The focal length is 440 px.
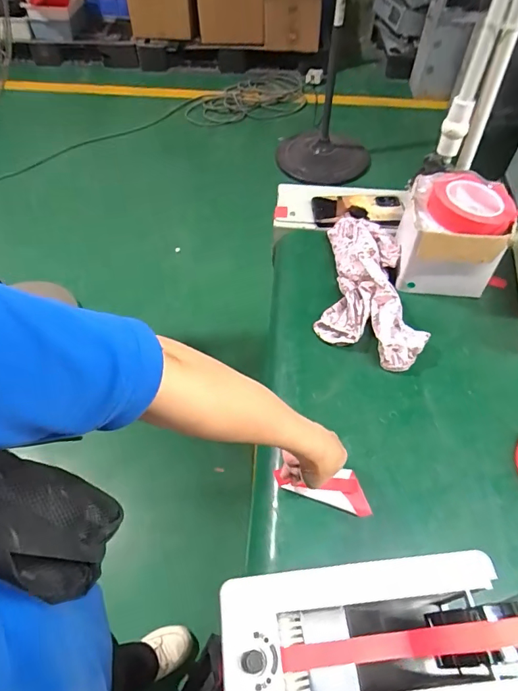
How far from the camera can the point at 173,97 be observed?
255.8 centimetres

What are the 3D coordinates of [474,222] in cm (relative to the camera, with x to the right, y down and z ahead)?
(29.5, -16.8, 61.1)

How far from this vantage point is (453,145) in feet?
2.308

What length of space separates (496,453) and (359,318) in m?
0.244

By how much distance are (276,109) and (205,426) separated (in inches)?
103.41

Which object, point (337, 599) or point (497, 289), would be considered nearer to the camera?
point (337, 599)

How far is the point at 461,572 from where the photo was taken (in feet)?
1.088

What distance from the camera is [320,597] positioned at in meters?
0.320

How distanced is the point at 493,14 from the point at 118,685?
4.381 ft

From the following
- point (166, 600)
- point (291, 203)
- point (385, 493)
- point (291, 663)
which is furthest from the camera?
point (166, 600)

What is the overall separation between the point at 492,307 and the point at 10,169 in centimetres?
236.4

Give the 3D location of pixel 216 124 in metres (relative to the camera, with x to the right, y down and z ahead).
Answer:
(-0.234, -1.222, 2.459)

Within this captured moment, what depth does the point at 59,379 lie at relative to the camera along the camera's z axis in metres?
0.230

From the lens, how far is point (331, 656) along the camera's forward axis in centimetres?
30.9

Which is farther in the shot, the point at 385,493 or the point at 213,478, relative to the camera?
the point at 213,478

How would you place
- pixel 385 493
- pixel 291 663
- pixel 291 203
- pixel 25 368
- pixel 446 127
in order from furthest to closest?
pixel 291 203, pixel 446 127, pixel 385 493, pixel 291 663, pixel 25 368

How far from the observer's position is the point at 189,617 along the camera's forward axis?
1.076m

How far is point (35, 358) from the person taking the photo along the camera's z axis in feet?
0.715

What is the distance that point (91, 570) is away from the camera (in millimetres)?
419

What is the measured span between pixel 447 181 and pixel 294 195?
0.887 ft

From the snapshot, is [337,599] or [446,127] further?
[446,127]

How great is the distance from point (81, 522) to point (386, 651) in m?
0.285

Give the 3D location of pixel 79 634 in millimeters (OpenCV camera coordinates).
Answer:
(-162, 261, 391)
